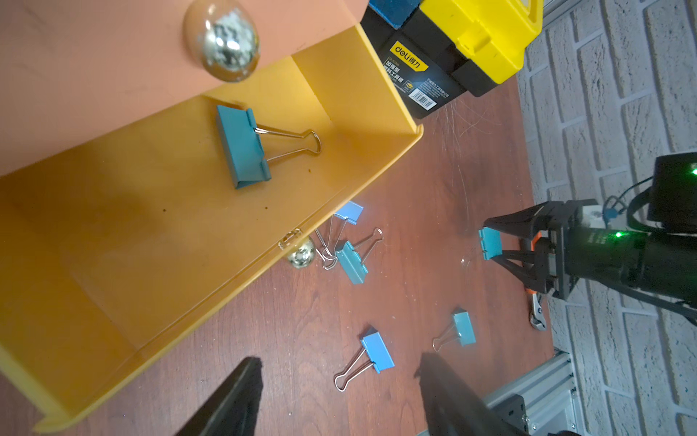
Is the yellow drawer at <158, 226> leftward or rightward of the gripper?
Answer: Left.
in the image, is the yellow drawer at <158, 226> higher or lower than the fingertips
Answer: Higher.
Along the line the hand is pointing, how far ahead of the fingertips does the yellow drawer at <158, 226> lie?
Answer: 3.1 inches.
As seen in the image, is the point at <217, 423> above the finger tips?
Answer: No.
